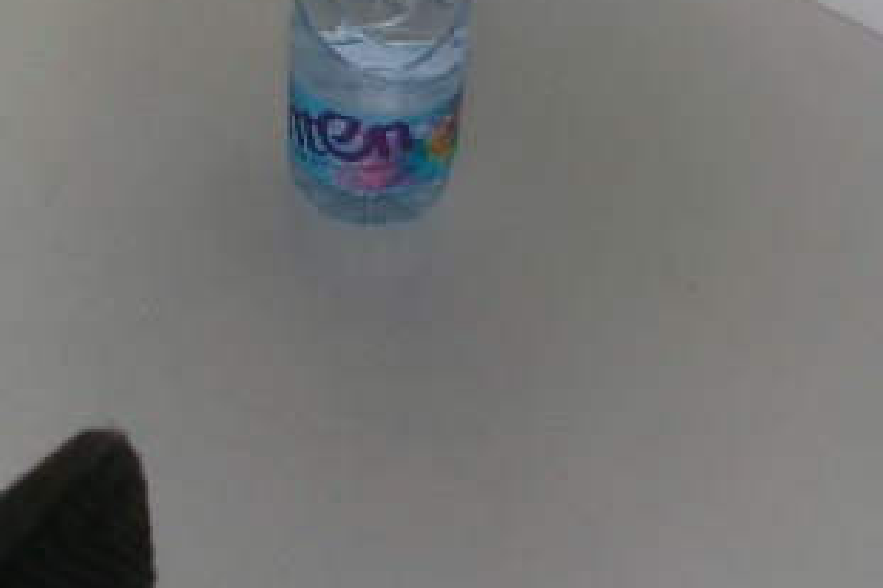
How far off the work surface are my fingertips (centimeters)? The tool tip's height over the work surface is 25.4 cm.
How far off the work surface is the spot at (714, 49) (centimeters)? Relative to the work surface, the height of the spot at (714, 49) is 0.0 cm.
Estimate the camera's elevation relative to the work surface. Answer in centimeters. The camera is 35.6 cm above the work surface.
